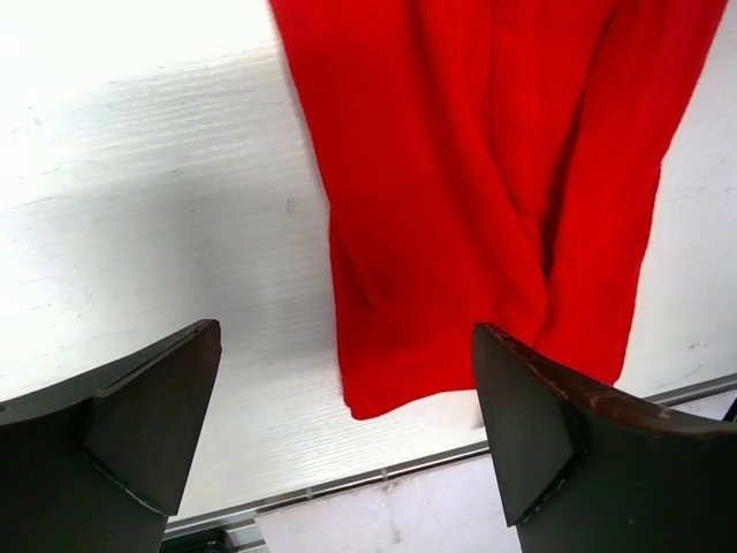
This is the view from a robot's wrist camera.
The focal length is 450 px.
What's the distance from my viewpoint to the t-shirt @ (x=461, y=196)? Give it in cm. It's 20.8 cm away.
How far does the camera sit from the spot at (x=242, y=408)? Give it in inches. Approximately 10.0 in.
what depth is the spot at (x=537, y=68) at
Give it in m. 0.186 m or so.
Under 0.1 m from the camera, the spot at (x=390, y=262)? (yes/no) no
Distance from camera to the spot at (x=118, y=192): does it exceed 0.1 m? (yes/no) yes
